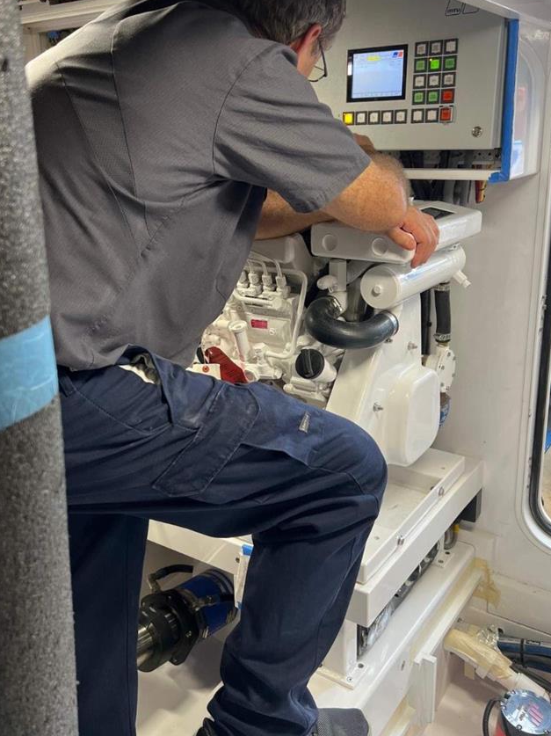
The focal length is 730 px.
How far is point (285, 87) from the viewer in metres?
1.39

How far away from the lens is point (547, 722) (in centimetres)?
259

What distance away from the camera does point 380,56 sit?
2580 millimetres

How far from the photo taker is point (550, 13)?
2.55 meters

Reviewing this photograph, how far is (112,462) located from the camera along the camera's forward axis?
1427 mm

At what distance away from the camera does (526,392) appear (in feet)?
10.2

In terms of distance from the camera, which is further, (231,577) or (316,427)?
(231,577)

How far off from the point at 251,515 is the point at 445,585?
160 cm

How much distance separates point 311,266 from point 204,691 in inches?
57.8

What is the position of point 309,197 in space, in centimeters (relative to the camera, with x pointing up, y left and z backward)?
(35, -7, -148)

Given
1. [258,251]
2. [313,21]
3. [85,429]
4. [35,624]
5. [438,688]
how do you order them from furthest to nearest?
[438,688]
[258,251]
[313,21]
[85,429]
[35,624]

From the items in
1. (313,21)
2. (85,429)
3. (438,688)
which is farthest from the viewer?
(438,688)

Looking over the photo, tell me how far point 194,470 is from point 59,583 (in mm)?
1003

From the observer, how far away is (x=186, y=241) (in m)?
1.50

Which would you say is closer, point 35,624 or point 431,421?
point 35,624

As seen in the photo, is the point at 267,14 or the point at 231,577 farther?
the point at 231,577

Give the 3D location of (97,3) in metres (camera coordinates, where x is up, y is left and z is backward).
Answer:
(1.36, 0.67, -2.69)

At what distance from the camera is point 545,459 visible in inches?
186

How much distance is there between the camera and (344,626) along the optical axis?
2338 millimetres

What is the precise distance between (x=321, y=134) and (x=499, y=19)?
125cm

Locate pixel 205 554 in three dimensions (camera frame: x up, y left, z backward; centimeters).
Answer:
(-64, 24, -258)

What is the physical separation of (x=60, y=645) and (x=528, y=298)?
2785 mm

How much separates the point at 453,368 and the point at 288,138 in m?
1.83
